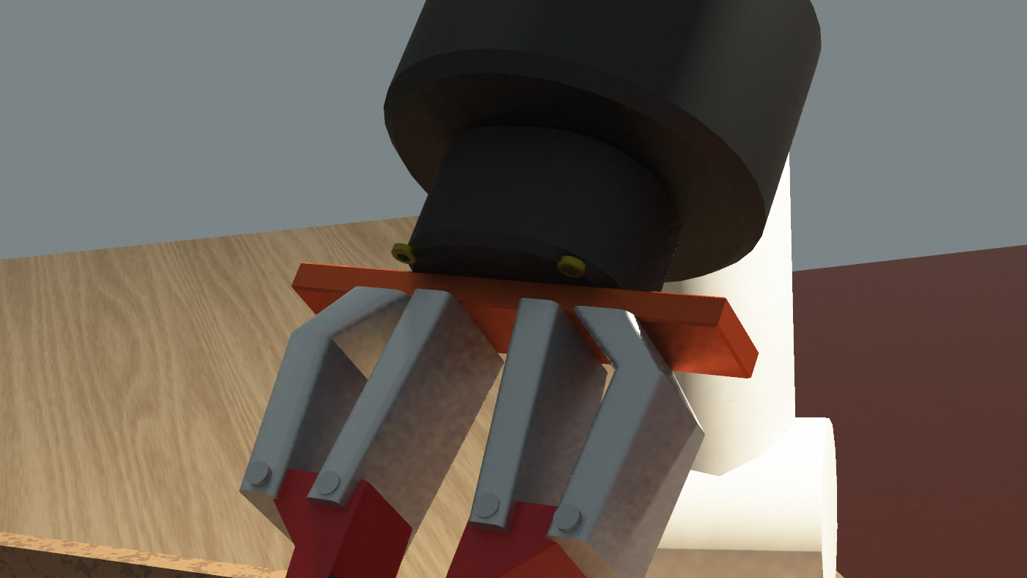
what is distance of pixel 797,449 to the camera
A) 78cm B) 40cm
A) 78cm
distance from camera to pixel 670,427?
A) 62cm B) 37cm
B) 37cm
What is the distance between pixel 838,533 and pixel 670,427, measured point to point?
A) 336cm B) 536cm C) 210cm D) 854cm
A) 336cm
